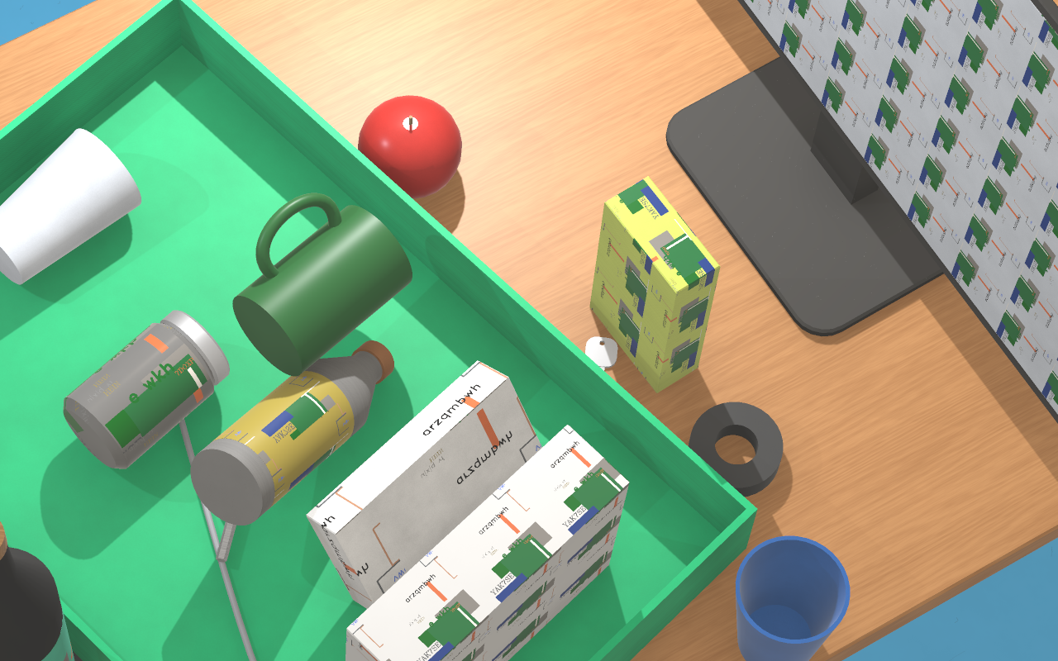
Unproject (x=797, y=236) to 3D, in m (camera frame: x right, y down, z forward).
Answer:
(0.204, -0.071, 2.427)

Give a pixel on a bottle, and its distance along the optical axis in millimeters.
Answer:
(288, 435), 2237 millimeters

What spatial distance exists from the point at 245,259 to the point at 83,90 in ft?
0.580

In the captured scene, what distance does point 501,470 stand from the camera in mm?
2294

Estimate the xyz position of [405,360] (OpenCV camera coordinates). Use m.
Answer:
(-0.092, 0.022, 2.375)

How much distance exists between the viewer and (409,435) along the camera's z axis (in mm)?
2258

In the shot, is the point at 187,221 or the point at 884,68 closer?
the point at 884,68

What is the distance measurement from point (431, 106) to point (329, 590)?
37.6 cm

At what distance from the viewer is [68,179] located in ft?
7.709

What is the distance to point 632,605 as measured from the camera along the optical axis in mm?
2299

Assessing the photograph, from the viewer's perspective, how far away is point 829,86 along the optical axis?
7.680 feet

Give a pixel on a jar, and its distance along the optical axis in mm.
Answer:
[145, 389], 2279 mm

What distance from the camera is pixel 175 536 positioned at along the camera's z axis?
7.566 feet

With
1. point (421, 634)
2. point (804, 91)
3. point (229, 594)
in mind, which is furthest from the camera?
point (804, 91)

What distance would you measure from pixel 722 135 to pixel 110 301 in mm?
485

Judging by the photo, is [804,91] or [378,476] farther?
[804,91]

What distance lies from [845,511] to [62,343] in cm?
59.2

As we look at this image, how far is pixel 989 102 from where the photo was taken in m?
2.118

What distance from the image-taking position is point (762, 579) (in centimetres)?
226.3
